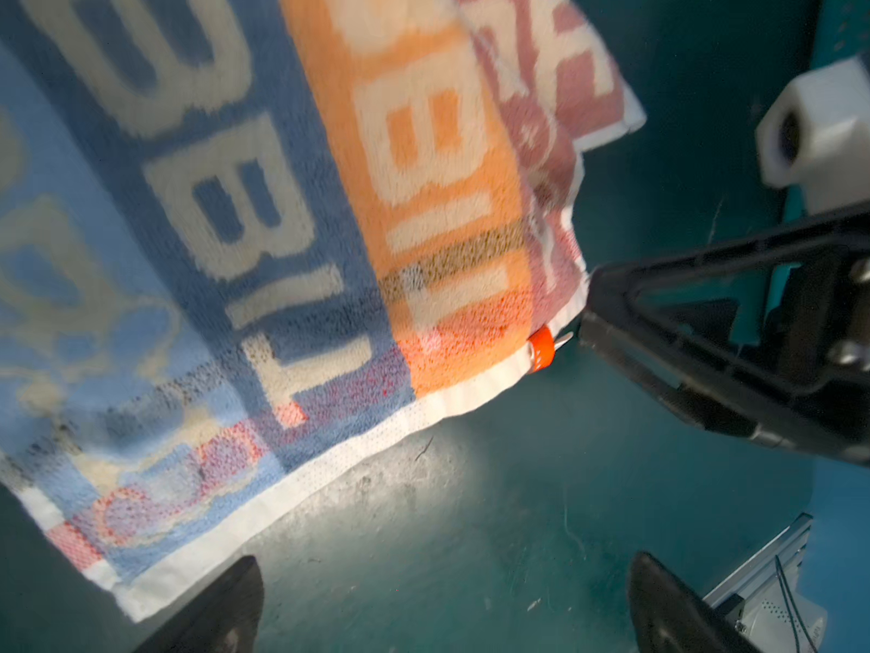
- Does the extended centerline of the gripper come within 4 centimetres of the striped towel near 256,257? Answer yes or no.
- No
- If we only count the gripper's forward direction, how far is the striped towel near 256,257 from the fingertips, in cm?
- Around 5.4 centimetres
